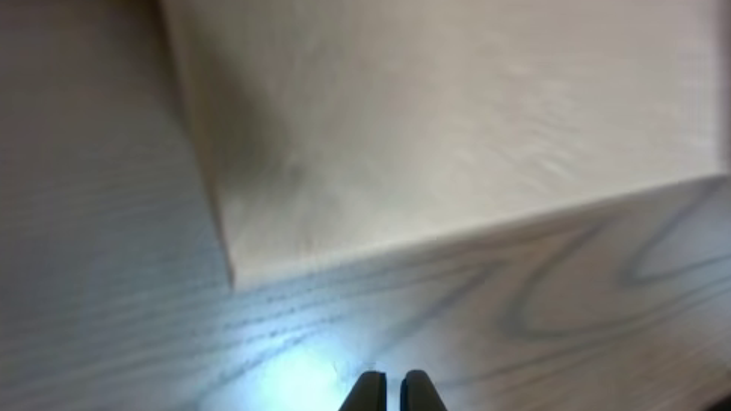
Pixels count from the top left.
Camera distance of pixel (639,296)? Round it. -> 34 cm
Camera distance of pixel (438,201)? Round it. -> 15 cm
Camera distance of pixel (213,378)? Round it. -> 25 cm
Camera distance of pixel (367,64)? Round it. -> 14 cm
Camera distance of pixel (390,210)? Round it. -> 15 cm
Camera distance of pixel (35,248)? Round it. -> 22 cm
